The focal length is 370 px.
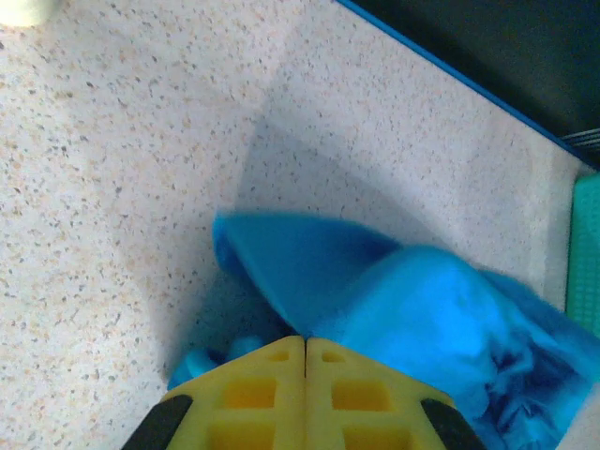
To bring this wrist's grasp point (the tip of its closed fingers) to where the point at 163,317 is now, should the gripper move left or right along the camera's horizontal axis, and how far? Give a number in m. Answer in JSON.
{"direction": "left", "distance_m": 0.092}

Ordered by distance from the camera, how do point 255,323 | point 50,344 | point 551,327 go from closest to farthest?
point 50,344 < point 255,323 < point 551,327

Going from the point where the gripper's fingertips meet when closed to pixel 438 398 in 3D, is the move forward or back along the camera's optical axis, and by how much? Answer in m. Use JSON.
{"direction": "back", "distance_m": 0.031}

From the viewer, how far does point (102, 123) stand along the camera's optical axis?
0.224 m

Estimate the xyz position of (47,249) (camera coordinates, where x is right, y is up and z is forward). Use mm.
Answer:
(-146, -15, 208)

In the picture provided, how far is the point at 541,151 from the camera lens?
1.654ft

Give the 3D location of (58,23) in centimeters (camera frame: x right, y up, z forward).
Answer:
(-14.2, 11.8, 21.2)

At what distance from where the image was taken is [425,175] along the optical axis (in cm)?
37.7

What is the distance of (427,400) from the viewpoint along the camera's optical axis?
0.202 ft

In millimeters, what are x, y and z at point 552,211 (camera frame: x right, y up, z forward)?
(363, 19, 518)

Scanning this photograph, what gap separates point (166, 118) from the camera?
0.801 feet

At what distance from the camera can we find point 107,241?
0.736 feet

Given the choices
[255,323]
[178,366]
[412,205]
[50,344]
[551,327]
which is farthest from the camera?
[551,327]

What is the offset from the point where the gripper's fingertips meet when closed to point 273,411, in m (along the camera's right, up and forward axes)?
(-0.006, 0.004, -0.033)

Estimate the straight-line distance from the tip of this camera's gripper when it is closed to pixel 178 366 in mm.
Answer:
185

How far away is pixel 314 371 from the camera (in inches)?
2.81

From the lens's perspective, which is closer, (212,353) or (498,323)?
(212,353)

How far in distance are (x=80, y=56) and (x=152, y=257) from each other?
0.425 feet

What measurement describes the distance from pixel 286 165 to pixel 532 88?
349mm

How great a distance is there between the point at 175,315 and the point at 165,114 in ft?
0.443

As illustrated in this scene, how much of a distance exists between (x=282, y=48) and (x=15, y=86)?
0.597 feet

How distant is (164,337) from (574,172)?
2.039ft

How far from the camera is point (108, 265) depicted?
0.225 metres

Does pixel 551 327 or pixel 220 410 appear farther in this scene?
pixel 551 327

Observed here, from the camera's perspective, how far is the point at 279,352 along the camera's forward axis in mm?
81

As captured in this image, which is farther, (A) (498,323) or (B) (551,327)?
(B) (551,327)

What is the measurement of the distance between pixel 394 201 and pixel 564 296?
37.5 cm
